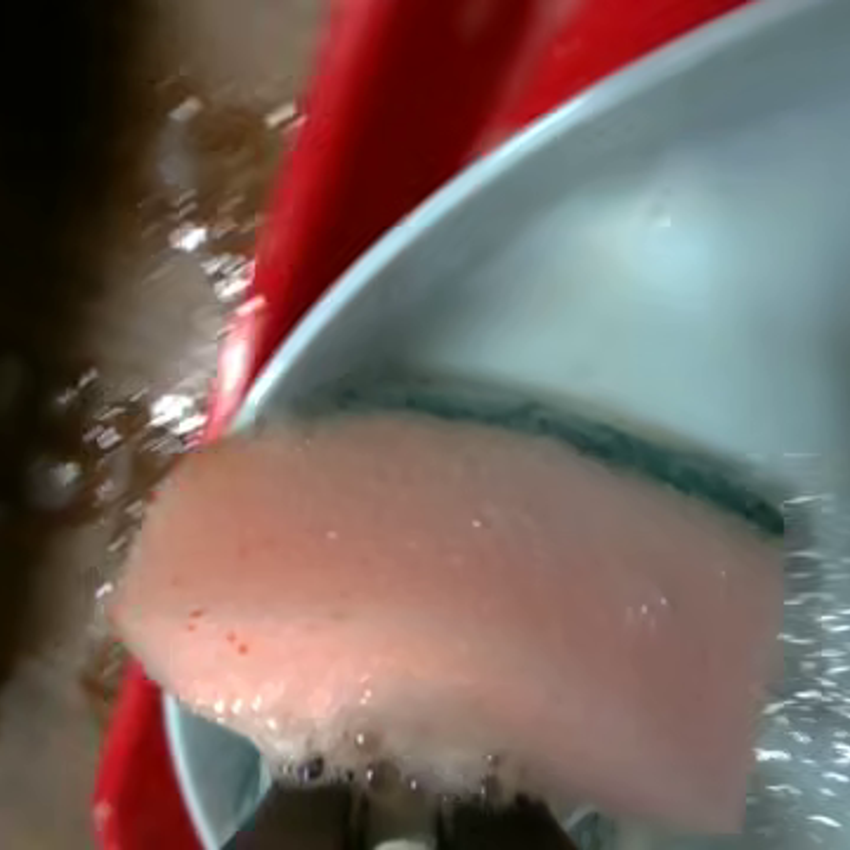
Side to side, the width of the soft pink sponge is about 3.4 cm.
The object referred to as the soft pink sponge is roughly 6.5 cm long.
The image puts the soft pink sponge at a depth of 7.1 cm.
